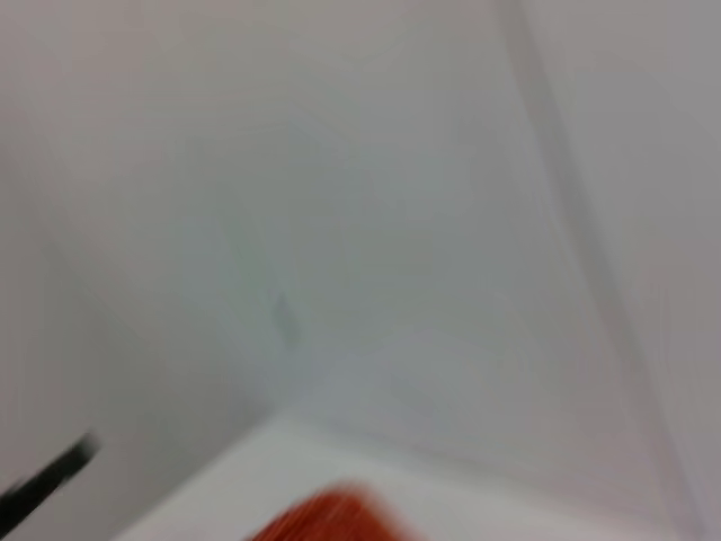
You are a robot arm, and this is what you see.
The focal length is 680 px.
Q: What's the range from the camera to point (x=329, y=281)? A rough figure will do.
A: 0.53 metres
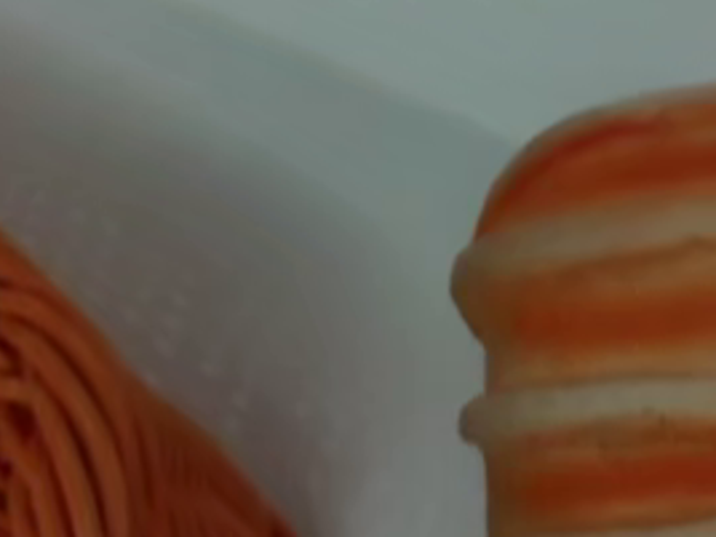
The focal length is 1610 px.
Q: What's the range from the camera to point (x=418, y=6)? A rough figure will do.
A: 0.29 metres
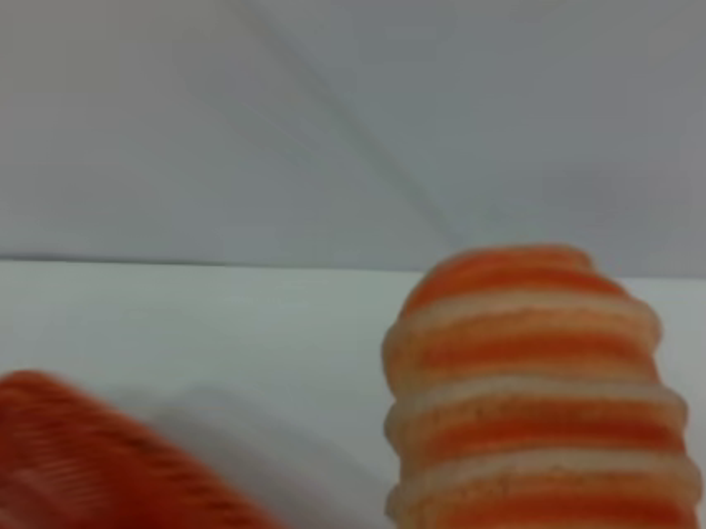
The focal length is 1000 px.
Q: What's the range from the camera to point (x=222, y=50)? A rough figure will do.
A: 0.34 metres
